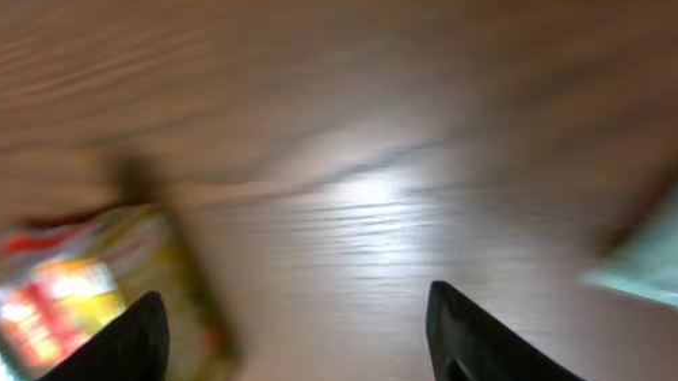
The fingertips would draw level with the pale green packet after a forward move of fifty-seven millimetres.
To bring the tool in line with the pale green packet, nudge it right.
